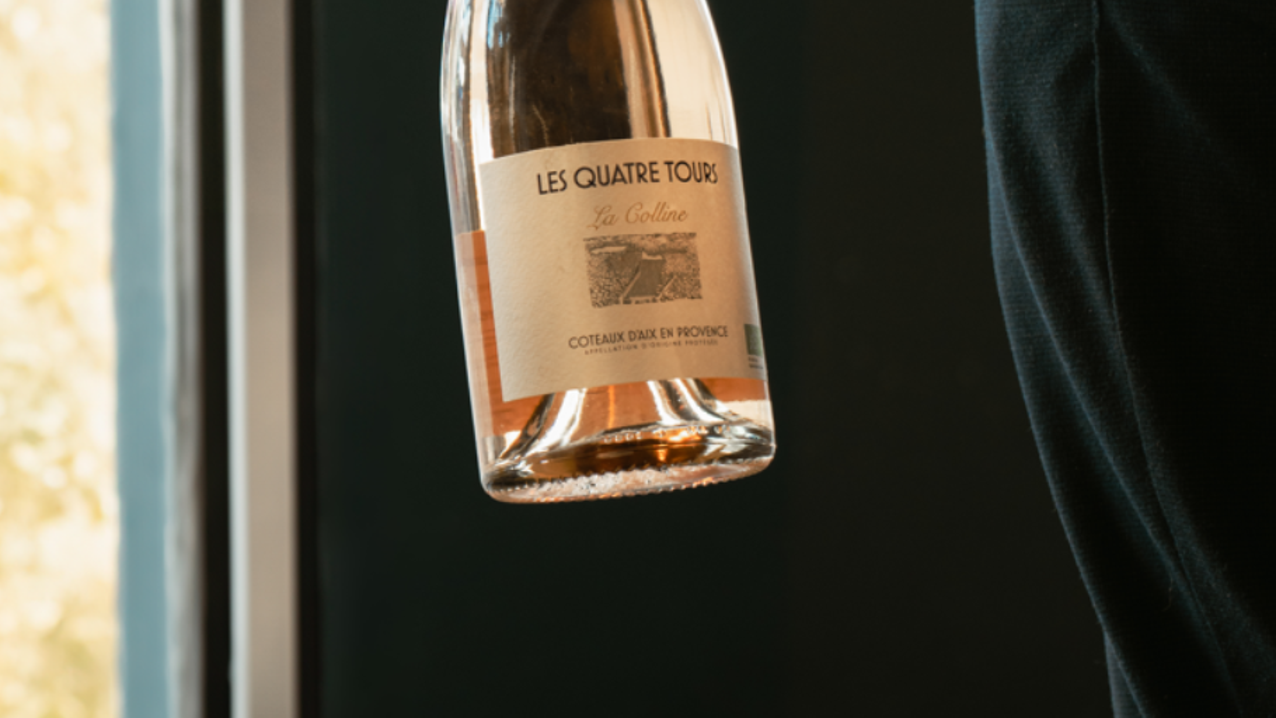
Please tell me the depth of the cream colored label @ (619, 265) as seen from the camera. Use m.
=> I'd say 0.696 m.
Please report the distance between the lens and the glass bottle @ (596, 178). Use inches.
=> Looks like 27.6 in.
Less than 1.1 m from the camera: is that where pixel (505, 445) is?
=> yep
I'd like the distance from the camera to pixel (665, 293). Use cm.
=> Estimated at 69.5 cm.
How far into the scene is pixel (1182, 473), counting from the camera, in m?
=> Maybe 0.687 m.
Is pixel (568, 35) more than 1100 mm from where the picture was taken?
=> nope
